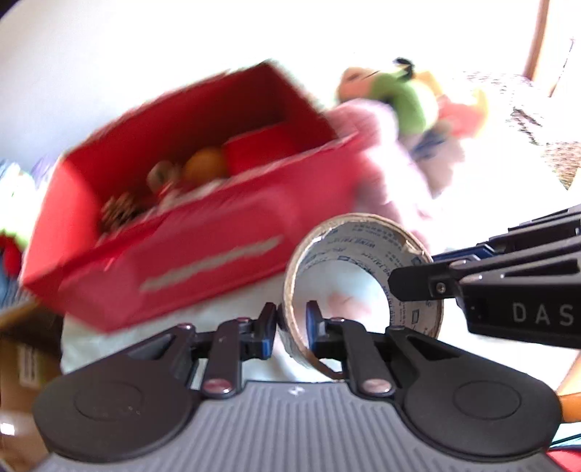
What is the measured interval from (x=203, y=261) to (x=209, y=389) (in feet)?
0.527

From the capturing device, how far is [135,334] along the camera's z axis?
0.779 feet

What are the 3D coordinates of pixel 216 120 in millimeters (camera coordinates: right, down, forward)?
(-102, -149, 298)

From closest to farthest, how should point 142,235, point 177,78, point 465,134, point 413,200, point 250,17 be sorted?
point 142,235, point 413,200, point 465,134, point 250,17, point 177,78

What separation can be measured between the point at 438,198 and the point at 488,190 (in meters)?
0.088

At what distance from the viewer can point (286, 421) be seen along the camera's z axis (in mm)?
49

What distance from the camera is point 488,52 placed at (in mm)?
689

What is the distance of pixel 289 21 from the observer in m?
0.518

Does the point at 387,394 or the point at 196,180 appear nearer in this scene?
the point at 387,394

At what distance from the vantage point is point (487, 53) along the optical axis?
0.693 m

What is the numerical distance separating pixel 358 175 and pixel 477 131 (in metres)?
0.194

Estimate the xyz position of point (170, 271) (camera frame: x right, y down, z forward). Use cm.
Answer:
(-10.4, 2.4, 20.0)

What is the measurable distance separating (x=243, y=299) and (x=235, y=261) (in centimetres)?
4.6

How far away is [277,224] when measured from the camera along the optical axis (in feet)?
0.677

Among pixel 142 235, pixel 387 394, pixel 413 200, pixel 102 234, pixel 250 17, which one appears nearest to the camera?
pixel 387 394

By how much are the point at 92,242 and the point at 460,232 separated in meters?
0.440

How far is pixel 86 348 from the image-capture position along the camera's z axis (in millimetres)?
230

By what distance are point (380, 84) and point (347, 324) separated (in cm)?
24.7

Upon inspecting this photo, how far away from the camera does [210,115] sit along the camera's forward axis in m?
0.289

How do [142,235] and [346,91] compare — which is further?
[346,91]

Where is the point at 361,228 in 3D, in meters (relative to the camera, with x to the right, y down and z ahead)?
(0.034, -0.007, 0.147)

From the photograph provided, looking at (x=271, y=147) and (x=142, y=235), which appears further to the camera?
(x=271, y=147)

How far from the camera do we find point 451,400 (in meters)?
0.050
